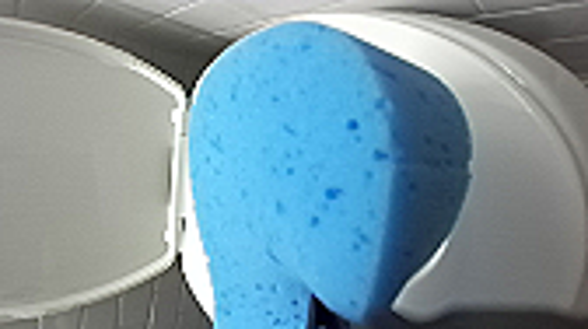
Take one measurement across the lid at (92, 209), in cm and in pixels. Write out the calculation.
Actual size ≈ 35.3 cm
Edges: (92, 43), (92, 299)
Size in the image = 299 − 43 = 256 px
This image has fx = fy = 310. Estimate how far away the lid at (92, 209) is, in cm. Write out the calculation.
Distance from the camera = focal length × actual size / size in the image = 310 × 35.3 / 256 = 42.7 cm
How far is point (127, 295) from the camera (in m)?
0.728
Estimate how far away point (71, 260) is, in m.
0.423
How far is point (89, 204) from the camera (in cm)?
44.0
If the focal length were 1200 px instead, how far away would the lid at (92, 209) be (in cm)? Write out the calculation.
Distance from the camera = focal length × actual size / size in the image = 1200 × 35.3 / 256 = 165.5 cm
